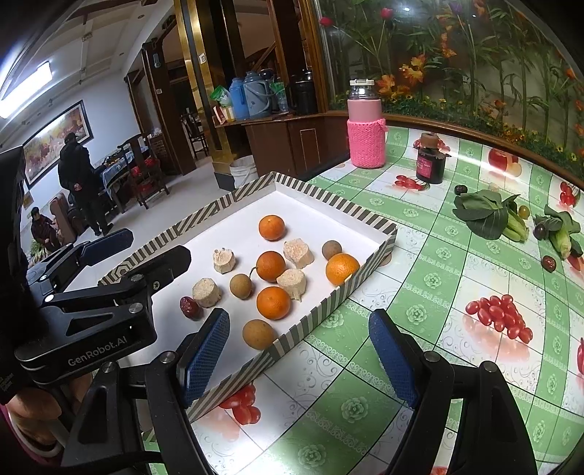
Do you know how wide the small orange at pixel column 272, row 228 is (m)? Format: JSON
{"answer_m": 0.032}
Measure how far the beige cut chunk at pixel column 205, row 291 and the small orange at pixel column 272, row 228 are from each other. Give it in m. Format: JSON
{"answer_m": 0.107}
